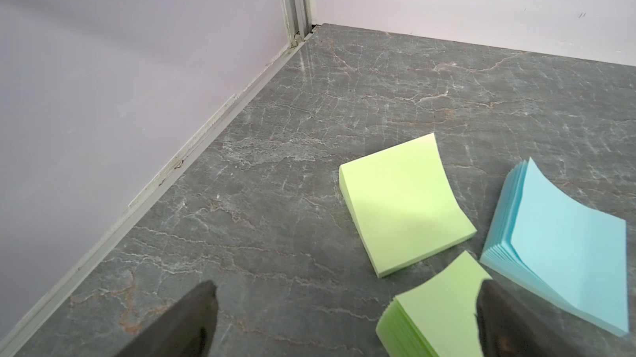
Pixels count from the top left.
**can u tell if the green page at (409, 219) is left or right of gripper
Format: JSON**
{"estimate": "right"}

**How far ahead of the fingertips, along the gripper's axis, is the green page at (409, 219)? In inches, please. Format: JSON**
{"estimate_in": 3.4}

